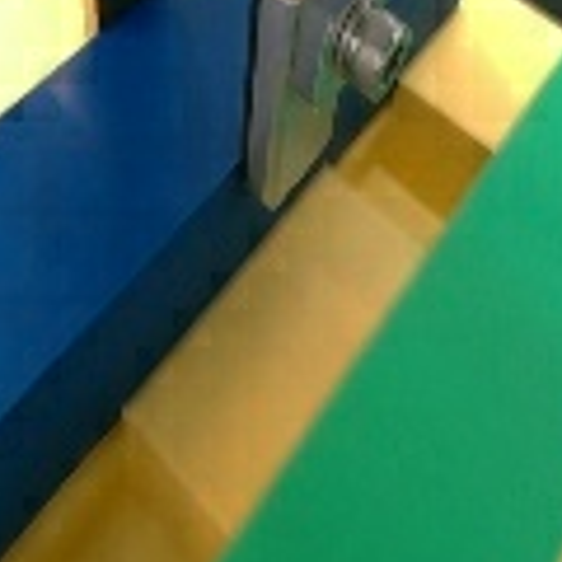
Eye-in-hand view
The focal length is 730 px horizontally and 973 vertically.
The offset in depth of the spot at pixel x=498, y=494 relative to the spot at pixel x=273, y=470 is -1.0 inches.
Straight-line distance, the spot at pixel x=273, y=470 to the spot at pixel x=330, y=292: 1.4 inches.
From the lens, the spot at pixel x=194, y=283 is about 5.6 inches away.
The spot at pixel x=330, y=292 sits 6.5 inches from the camera.
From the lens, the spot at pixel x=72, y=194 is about 4.8 inches away.
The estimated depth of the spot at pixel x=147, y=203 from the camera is 4.9 inches.
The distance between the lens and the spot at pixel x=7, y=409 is 4.1 inches.
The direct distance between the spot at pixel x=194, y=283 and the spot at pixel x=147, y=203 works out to 0.8 inches.
